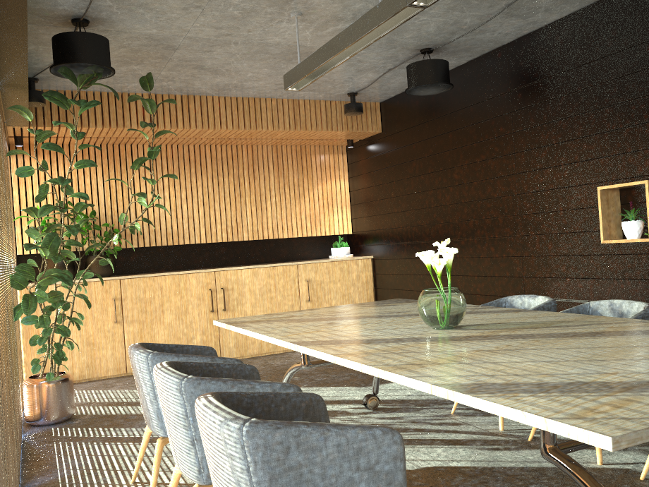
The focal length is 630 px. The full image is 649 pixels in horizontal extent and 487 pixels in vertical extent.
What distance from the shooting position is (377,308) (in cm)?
518

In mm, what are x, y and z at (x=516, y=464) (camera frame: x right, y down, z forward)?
(1229, 1410, 3998)

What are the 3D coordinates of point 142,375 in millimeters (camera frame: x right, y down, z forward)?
(-1082, 785, 3709)

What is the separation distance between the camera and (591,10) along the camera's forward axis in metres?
5.67

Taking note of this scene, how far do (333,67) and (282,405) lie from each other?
3114mm

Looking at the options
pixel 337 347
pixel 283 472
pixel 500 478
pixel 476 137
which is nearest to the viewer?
pixel 283 472

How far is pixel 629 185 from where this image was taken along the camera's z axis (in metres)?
5.20

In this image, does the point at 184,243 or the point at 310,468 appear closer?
the point at 310,468

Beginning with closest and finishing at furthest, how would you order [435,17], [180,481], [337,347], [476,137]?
[337,347], [180,481], [435,17], [476,137]

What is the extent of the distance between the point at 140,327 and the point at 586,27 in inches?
241

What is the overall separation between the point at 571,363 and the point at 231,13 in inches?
161

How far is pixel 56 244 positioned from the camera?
5235 millimetres

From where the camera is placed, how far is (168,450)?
4778 mm

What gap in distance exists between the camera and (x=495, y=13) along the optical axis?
574 centimetres

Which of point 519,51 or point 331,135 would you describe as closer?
point 519,51

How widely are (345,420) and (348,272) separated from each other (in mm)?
4235

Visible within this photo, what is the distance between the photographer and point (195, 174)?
30.3ft

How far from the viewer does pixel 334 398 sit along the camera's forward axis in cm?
604

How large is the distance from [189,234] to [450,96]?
13.5ft

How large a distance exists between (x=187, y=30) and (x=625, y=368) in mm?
4673

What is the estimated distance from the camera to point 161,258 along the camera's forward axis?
9.00m

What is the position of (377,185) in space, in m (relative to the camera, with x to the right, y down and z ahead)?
(0.79, -0.85, 9.29)

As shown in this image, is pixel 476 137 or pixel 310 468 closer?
pixel 310 468
